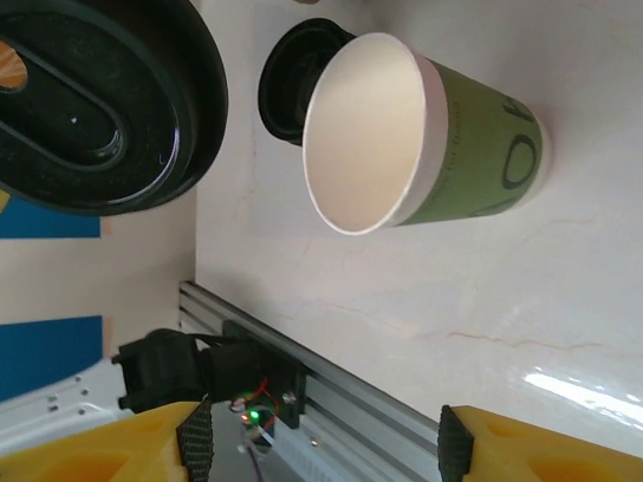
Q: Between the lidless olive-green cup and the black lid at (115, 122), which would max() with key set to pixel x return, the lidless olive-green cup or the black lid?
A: The lidless olive-green cup.
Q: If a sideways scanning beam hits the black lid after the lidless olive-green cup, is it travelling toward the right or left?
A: Left.
